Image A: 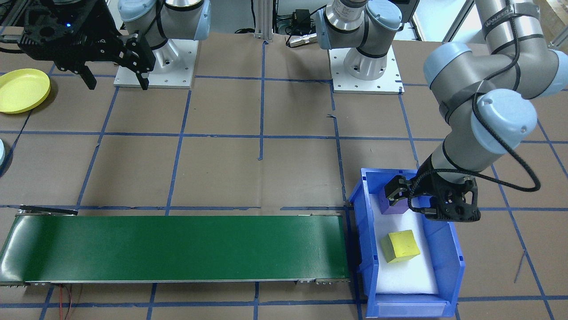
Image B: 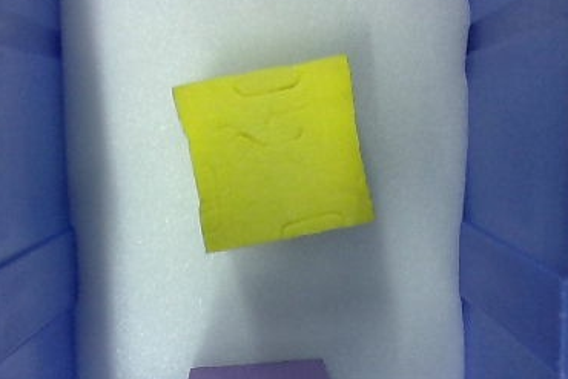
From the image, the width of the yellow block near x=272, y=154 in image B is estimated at 0.057 m.
